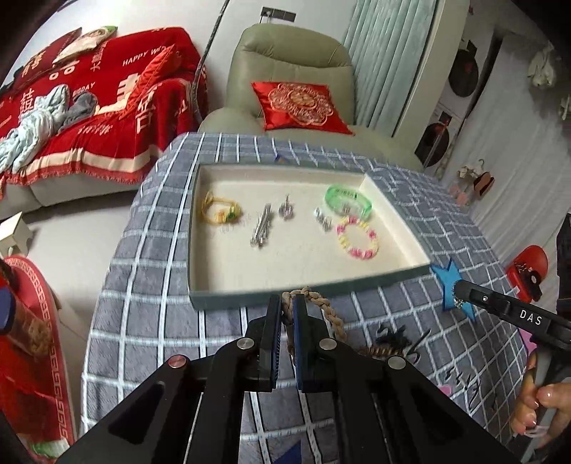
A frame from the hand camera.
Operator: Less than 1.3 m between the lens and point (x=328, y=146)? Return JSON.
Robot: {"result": true}
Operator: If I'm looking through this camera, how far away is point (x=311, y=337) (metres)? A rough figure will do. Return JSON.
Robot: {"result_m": 0.09}
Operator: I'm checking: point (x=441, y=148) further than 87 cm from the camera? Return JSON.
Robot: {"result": true}
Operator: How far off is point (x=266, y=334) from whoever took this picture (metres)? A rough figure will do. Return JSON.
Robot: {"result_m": 0.09}
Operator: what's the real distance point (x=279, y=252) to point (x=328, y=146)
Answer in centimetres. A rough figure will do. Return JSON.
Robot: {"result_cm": 65}
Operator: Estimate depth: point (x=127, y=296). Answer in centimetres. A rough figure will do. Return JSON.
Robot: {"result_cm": 17}
